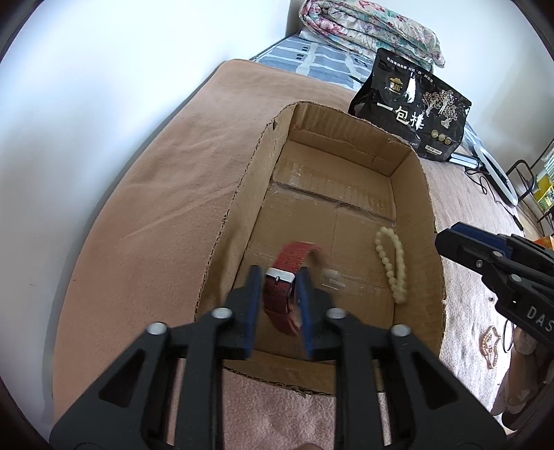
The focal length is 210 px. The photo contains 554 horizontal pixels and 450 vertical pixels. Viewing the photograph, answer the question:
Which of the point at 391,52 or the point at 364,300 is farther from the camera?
the point at 391,52

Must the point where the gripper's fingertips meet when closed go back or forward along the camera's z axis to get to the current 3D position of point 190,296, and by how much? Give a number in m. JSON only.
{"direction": "forward", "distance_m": 0.026}

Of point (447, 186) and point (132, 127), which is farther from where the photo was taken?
point (447, 186)

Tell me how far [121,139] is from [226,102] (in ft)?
0.575

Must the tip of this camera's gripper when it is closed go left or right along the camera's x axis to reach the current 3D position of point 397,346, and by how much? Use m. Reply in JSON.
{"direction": "right", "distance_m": 0.041}

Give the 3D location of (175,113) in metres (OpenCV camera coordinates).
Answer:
(-0.163, -0.167, 0.282)

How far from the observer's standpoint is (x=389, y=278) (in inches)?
7.35

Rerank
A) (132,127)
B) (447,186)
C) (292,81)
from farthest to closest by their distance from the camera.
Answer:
(292,81), (447,186), (132,127)

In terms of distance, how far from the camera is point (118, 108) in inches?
6.86

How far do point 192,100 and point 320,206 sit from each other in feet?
0.885

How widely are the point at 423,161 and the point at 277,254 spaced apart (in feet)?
1.092

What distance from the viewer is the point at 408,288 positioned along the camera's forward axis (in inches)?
6.62

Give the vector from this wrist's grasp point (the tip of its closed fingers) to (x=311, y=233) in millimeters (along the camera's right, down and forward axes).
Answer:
(32, -20, 70)

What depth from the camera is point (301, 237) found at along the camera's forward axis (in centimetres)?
19.7

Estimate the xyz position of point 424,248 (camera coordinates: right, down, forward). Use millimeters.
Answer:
(139, 28, 167)

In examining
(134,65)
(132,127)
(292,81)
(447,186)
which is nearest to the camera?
(134,65)

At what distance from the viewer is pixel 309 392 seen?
83 mm

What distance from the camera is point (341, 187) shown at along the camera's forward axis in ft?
0.769

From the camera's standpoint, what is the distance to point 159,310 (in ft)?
0.476

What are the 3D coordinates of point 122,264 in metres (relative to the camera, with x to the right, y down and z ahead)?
(-0.145, 0.043, 0.156)

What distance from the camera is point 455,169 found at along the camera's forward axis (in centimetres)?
34.2

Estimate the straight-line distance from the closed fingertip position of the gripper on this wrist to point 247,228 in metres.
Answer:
0.058

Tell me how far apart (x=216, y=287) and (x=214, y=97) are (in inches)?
12.28

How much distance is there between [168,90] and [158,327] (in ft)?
1.067

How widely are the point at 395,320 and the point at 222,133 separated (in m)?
0.297

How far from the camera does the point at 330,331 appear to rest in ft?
0.230

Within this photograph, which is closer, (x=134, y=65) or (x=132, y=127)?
(x=134, y=65)
